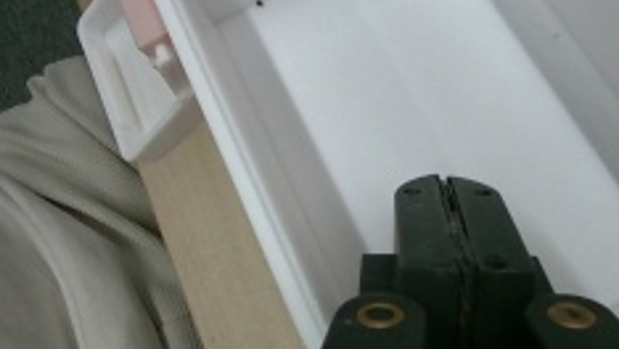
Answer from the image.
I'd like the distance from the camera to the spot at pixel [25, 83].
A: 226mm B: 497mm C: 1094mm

C

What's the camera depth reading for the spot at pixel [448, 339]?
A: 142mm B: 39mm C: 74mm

C

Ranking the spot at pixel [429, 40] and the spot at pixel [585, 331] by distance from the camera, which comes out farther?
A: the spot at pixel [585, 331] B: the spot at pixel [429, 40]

B

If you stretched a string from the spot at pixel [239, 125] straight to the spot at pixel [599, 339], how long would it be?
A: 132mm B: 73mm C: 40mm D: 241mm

B

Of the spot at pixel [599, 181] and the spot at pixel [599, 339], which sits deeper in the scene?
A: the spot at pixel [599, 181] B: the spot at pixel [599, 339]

A

